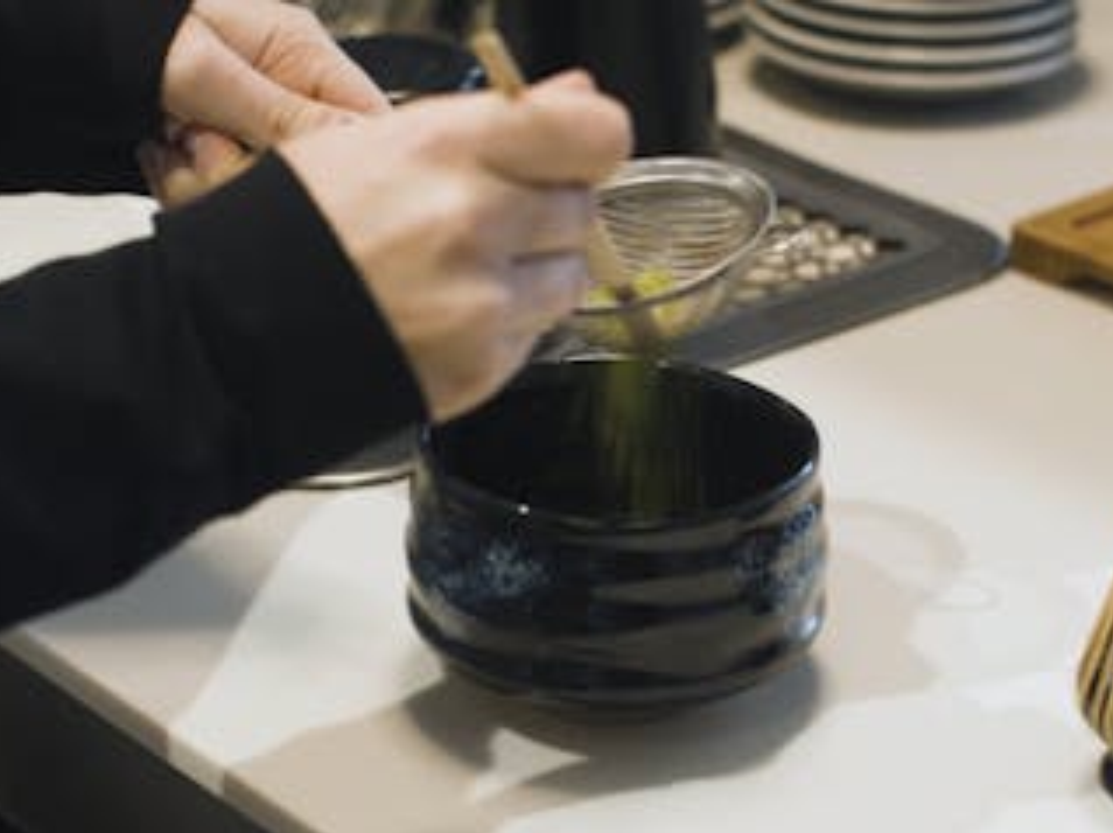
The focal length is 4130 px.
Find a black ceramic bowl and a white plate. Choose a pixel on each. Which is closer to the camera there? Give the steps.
Black ceramic bowl: pixel (617, 537), depth ≈ 117.8 cm
White plate: pixel (908, 78), depth ≈ 163.4 cm
Compare the depths: 117.8 < 163.4
Answer: black ceramic bowl
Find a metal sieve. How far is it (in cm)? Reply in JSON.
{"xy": [673, 246], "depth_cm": 131.5}
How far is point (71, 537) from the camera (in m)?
1.060
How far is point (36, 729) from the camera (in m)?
1.511
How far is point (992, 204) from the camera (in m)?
1.564
